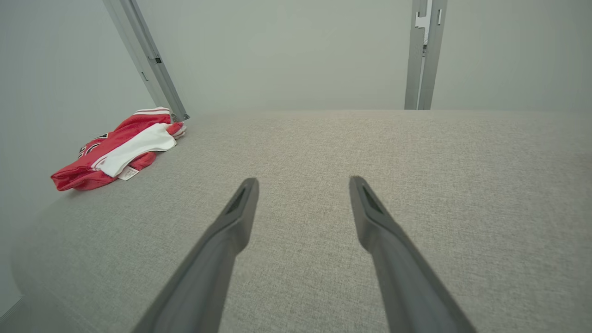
> What distance is there between the point at (416, 284) and the garment at pixel (117, 150)?
A: 508 millimeters
B: 355 millimeters
C: 248 millimeters
A
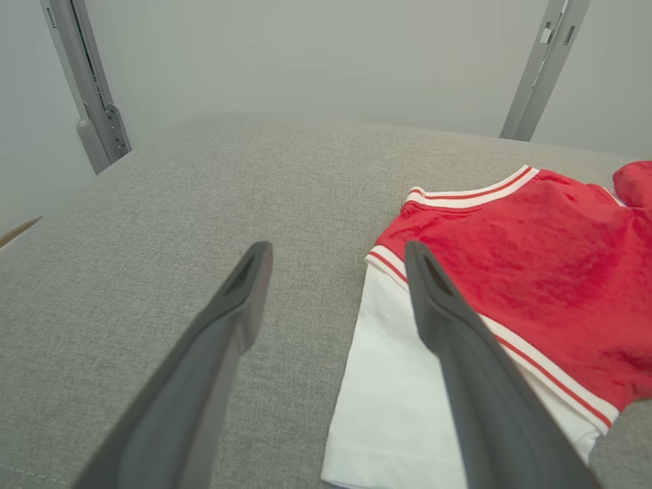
> What distance is there between the point at (6, 417) and the white sleeve at pixel (396, 379)?
A: 219 millimeters
B: 132 millimeters
A
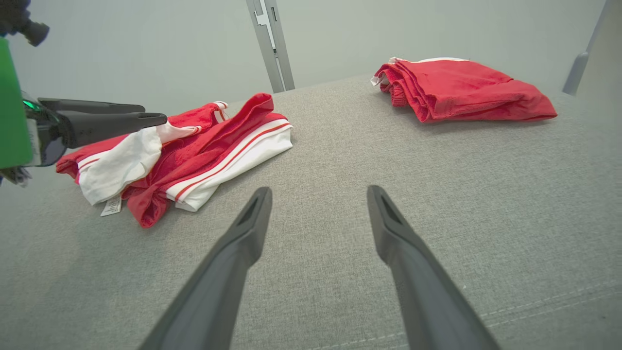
> What distance is there between the point at (106, 23) and the small label at pixel (112, 207)?
A: 338 millimeters
B: 688 millimeters
B
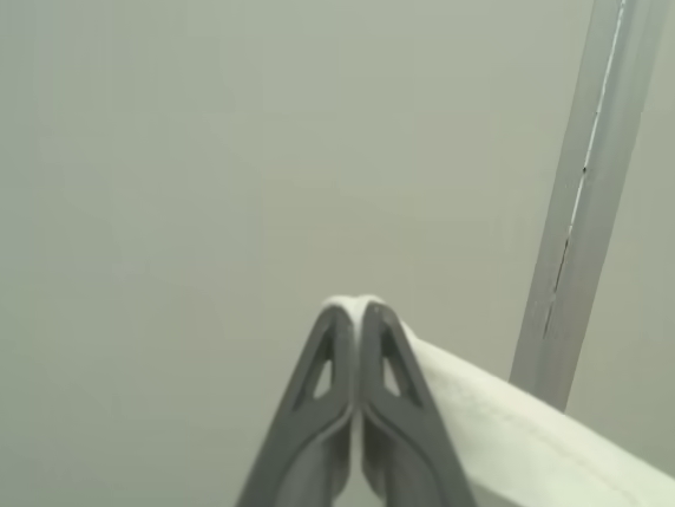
> What distance is there between the point at (80, 459) and the point at (152, 69)?
A: 1255 millimeters
B: 367 millimeters
C: 199 millimeters
D: 679 millimeters
B
